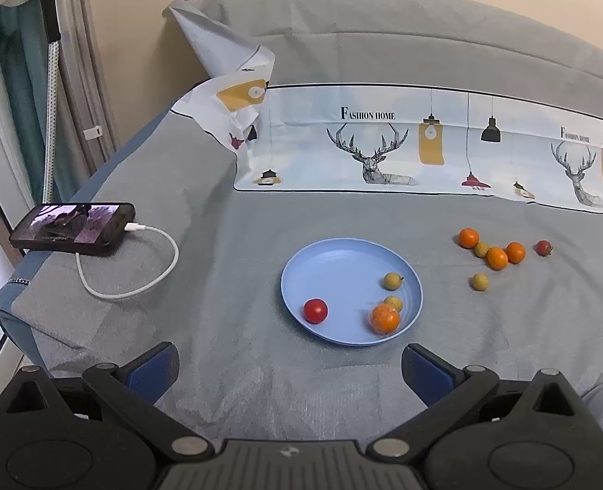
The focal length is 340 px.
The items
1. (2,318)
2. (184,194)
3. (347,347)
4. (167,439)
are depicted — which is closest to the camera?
(167,439)

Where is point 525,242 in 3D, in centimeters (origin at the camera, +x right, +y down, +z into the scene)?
(44.2, -1.2, 57.3)

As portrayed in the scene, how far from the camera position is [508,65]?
64.9 centimetres

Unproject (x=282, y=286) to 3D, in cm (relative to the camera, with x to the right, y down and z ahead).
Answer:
(-2.6, 5.5, 45.7)

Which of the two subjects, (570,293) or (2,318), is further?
(570,293)

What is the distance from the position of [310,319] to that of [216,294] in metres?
0.14

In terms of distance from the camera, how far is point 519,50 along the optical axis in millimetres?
627

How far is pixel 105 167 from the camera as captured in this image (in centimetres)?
45.3

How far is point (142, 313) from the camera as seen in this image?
1.020 ft

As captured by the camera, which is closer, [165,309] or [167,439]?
[167,439]

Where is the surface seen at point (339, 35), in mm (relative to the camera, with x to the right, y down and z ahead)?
(86, -471, 664)

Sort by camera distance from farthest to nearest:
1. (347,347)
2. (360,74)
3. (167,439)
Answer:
(360,74) > (347,347) > (167,439)

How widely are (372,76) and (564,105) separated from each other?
549 millimetres

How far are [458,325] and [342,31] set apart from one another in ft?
2.11

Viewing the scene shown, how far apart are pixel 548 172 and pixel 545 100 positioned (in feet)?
0.65

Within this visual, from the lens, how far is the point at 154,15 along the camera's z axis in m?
0.76

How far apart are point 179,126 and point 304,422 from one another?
0.50 meters

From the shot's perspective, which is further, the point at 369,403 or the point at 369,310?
the point at 369,310

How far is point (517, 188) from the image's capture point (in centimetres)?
72.3

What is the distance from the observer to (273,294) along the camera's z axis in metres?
0.48

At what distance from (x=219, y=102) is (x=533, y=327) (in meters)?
0.70

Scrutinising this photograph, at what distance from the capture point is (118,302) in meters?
0.28

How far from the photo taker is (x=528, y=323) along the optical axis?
1.386 feet
